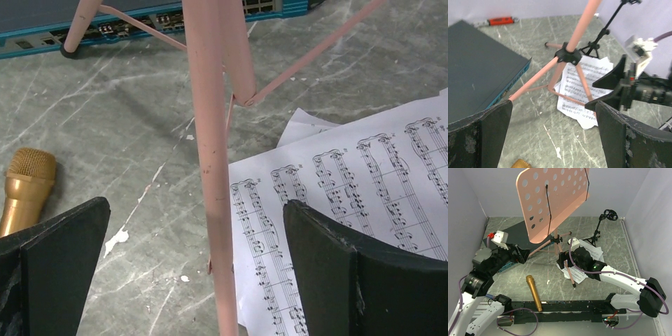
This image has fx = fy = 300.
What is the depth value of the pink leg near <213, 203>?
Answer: The depth is 149 mm.
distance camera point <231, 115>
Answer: Roughly 318 mm from the viewpoint.
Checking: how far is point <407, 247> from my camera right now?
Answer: 264 mm, roughly.
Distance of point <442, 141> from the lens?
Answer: It's 275 mm away.
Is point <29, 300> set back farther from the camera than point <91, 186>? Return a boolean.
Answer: false
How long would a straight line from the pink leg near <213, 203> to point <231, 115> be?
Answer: approx 185 mm
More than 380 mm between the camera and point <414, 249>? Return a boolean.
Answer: false
